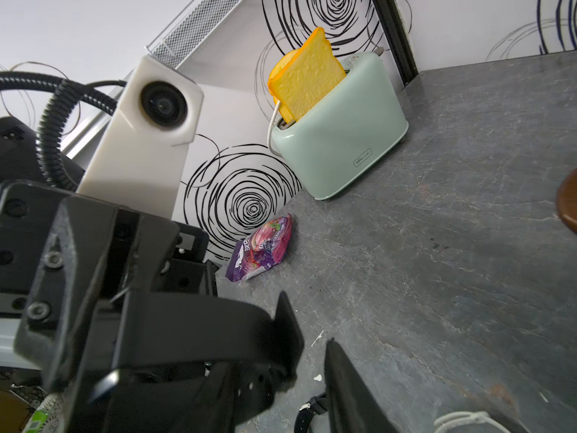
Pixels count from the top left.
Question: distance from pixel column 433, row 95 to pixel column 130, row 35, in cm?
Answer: 60.5 cm.

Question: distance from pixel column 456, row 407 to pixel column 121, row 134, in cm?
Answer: 31.1 cm.

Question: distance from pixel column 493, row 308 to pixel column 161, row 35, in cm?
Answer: 61.5 cm.

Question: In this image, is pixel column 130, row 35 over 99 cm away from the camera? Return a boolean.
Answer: False

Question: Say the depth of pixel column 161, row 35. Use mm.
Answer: 436 mm.

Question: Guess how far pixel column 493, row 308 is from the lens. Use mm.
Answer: 238 mm.

